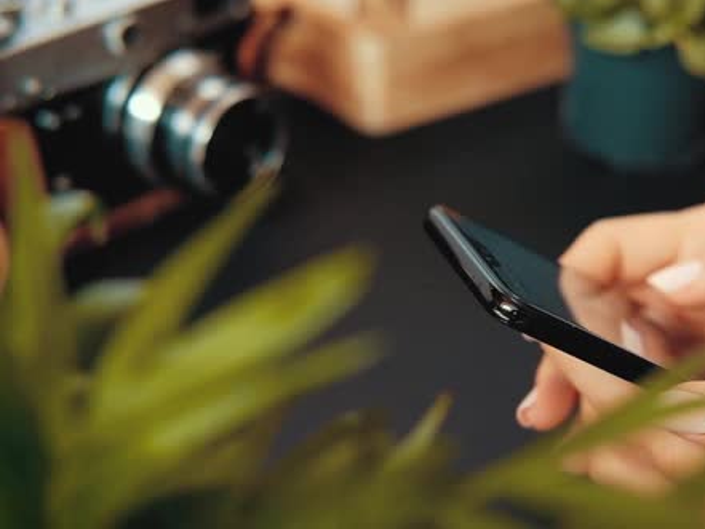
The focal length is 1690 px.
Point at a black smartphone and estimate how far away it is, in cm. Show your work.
Pixel: (539, 294)
Edges: (426, 221), (656, 369)
Size in the image = sqrt((656 - 426)**2 + (369 - 221)**2) = 274 px
Real size ~ 9.8 cm
Depth = focal length * real size / size in the image = 1690 * 9.8 / 274 = 60.4 cm
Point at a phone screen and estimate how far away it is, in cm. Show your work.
Pixel: (557, 288)
Edges: (453, 218), (648, 357)
Size in the image = sqrt((648 - 453)**2 + (357 - 218)**2) = 239 px
Real size ~ 9.0 cm
Depth = focal length * real size / size in the image = 1690 * 9.0 / 239 = 63.6 cm
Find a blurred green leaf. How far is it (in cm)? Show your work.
Pixel: (254, 328)
Edges: (98, 417), (370, 261)
Size in the image = sqrt((370 - 98)**2 + (417 - 261)**2) = 314 px
Real size ~ 7.1 cm
Depth = focal length * real size / size in the image = 1690 * 7.1 / 314 = 38.2 cm
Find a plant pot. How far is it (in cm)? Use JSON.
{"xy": [638, 109], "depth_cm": 83.2}
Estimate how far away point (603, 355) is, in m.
0.585
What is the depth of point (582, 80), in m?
0.847
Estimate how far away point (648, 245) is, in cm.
71.5
